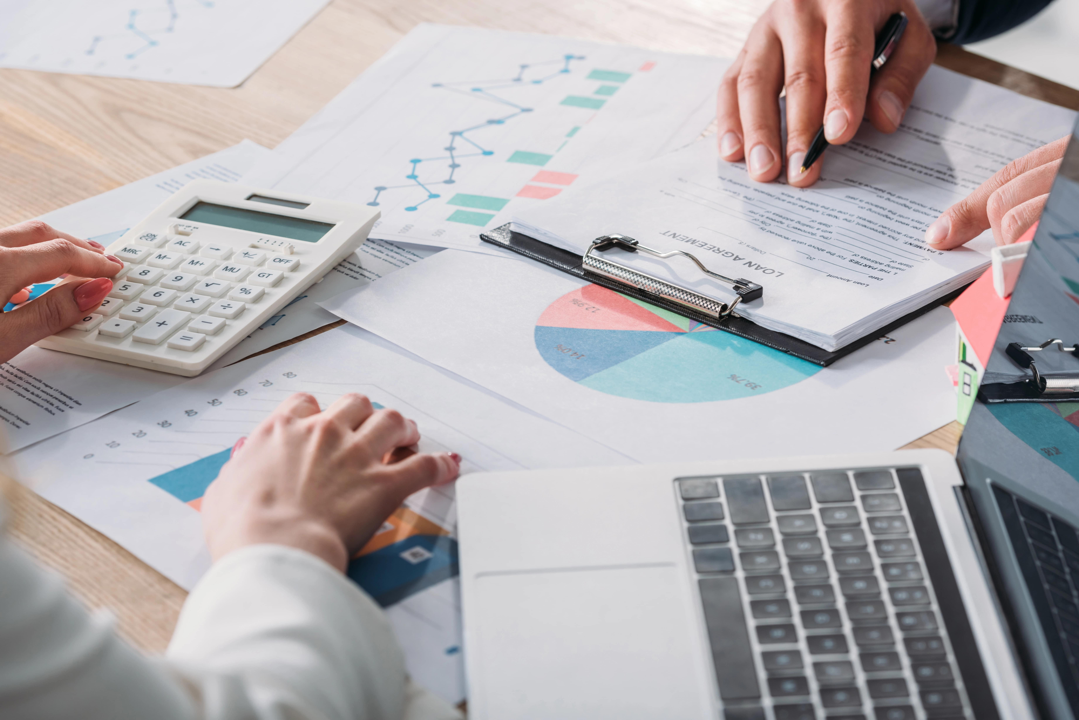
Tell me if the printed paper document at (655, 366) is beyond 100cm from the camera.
no
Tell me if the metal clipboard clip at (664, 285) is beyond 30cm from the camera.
yes
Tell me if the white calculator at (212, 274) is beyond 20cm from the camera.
yes
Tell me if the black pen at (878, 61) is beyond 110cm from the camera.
no
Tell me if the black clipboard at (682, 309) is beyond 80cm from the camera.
no
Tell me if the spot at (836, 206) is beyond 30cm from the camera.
yes
